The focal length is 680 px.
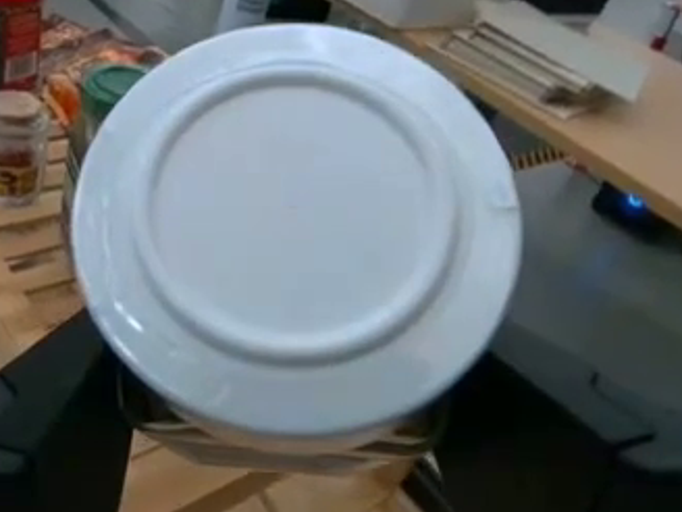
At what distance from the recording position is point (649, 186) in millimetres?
1091

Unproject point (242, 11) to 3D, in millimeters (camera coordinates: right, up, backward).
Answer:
(-358, 893, -2403)

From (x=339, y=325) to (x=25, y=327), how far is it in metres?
0.279

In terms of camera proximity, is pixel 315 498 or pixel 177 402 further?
pixel 315 498

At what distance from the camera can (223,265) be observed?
0.240 ft

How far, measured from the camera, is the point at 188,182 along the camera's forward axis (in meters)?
0.075

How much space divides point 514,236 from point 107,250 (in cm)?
4.6

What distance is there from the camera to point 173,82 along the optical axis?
80mm

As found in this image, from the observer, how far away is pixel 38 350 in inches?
3.03

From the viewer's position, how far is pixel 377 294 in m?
0.075

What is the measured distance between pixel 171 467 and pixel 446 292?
238 millimetres

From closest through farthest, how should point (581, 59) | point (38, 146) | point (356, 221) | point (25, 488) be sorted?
point (25, 488)
point (356, 221)
point (38, 146)
point (581, 59)

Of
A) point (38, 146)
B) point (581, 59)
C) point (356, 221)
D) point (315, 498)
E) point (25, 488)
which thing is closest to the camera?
point (25, 488)

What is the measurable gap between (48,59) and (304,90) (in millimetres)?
492

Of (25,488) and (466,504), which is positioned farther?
(466,504)

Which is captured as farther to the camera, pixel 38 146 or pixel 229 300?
pixel 38 146

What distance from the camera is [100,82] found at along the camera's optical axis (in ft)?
1.028

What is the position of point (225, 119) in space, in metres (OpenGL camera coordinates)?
(-0.014, 0.016, -0.078)

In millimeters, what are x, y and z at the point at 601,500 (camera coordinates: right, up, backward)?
(23, -22, -69)

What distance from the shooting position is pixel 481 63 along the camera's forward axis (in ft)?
3.943

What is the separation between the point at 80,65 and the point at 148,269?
1.578 feet

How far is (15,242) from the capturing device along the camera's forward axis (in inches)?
13.64

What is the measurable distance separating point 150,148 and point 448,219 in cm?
3.4
